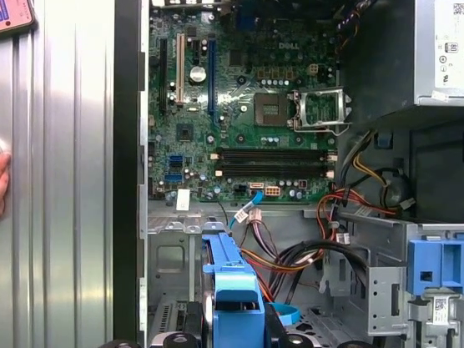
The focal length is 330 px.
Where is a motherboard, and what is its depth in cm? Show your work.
Pixel: (244, 98)
Opposite edges: (245, 199), (248, 22)
Apparent size = √((248 - 245)² + (199 - 22)²) = 177 px
True size ≈ 22.7 cm
Distance = focal length × true size / apparent size = 330 × 22.7 / 177 = 42.3 cm
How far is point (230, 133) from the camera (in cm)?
42.3
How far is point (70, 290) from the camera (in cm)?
43.4
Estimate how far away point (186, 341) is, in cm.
10.8
